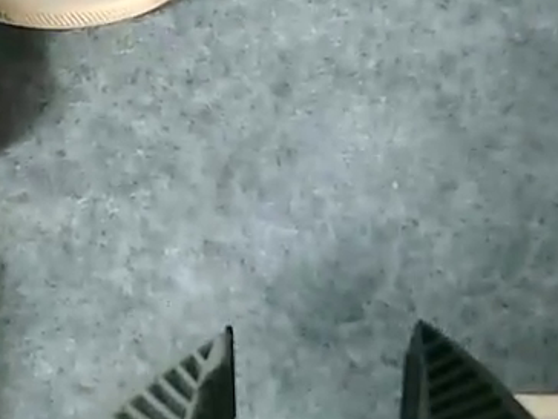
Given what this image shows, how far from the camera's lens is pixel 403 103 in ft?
0.516

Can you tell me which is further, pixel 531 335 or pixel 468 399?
pixel 531 335

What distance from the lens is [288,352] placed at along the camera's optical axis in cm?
15.2

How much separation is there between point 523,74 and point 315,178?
5.2cm

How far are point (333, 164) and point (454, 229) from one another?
3.0 centimetres

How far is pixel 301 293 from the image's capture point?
15.4 cm

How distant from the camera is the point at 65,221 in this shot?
0.540 feet

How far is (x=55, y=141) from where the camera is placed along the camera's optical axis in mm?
166

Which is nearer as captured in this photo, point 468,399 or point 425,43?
point 468,399

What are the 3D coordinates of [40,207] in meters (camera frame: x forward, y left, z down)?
(0.165, 0.056, 0.000)

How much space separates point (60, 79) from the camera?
16.7 centimetres

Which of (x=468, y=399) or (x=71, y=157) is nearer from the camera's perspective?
(x=468, y=399)

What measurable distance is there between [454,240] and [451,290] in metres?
0.011

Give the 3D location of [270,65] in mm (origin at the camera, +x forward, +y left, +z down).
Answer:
(161, 2, -33)

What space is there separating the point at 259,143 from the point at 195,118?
0.016 meters

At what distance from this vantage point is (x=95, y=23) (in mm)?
174

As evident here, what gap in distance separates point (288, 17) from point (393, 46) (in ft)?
0.082

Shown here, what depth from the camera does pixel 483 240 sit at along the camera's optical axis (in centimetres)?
15.1

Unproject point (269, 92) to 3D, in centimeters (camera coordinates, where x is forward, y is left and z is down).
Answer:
(16.1, 0.2, -2.7)

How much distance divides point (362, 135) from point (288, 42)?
0.028 meters

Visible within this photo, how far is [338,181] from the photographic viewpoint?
157 millimetres
